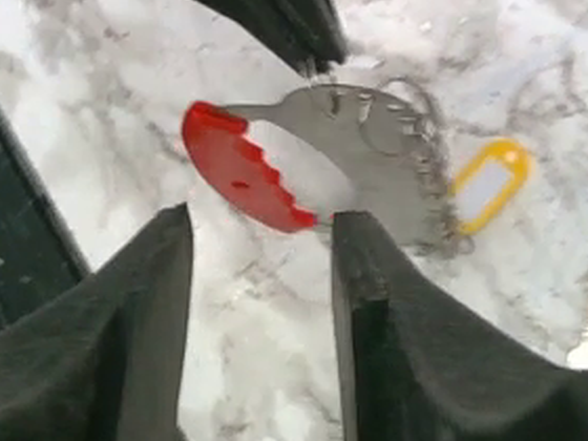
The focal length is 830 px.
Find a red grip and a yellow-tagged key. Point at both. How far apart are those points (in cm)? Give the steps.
Red grip: at (234, 164), depth ≈ 29.2 cm
Yellow-tagged key: at (494, 175), depth ≈ 36.8 cm
Gap across the image ≈ 11.0 cm
Depth gap = 36.8 - 29.2 = 7.6 cm
Total distance = √(gap across the image² + depth gap²) = √(11.0² + 7.6²) = 13.4 cm
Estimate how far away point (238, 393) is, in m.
0.377
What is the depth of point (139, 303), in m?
0.102
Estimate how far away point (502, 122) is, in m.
0.373
